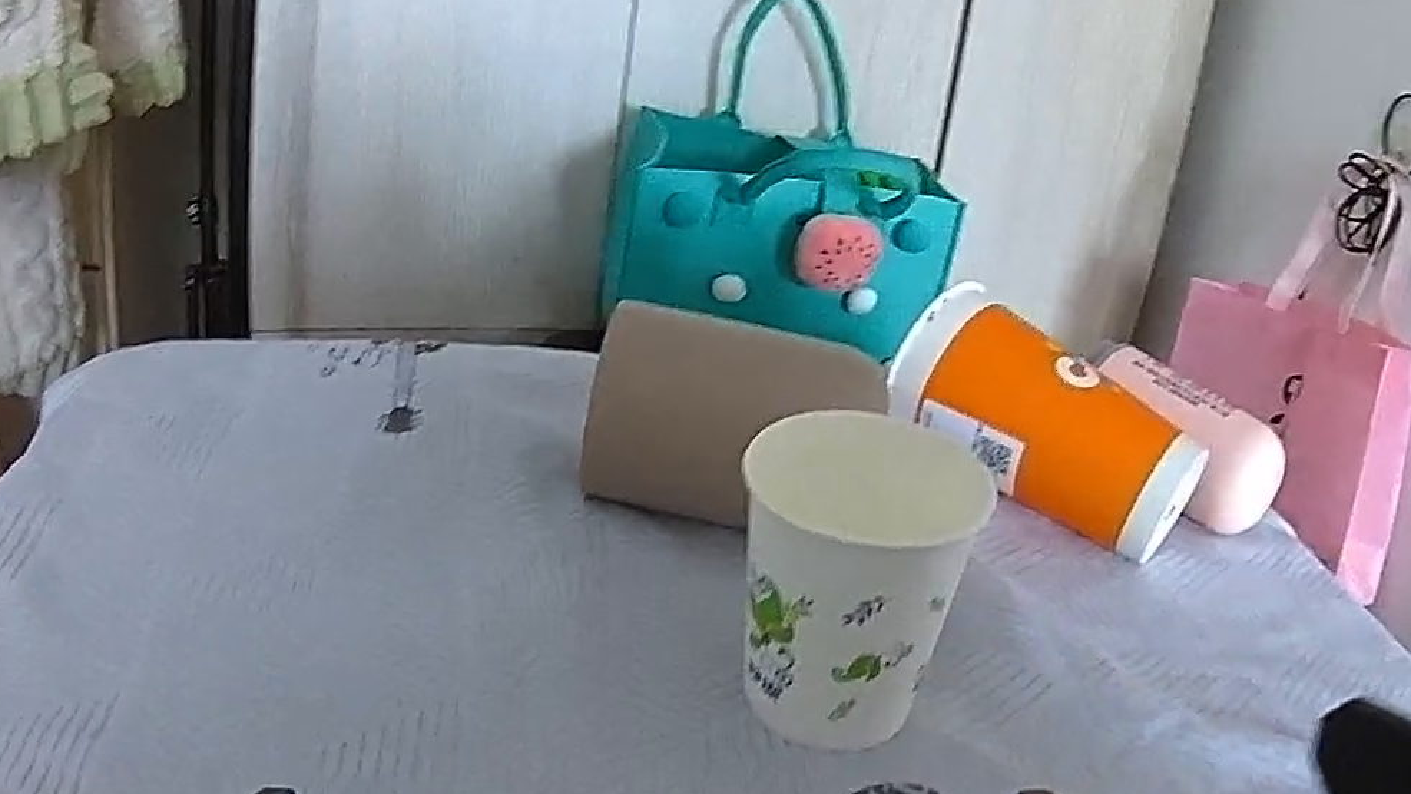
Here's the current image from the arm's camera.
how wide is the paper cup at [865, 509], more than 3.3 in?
no

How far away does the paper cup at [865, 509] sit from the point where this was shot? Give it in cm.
It's 26.7 cm away.

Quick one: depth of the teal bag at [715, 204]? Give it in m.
Depth: 0.810 m.

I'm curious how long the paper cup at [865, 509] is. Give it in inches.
Best guess, 3.7 in.

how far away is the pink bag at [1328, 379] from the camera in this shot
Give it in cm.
The depth is 83.8 cm.

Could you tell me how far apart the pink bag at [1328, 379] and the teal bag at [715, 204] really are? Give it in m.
About 0.590 m.

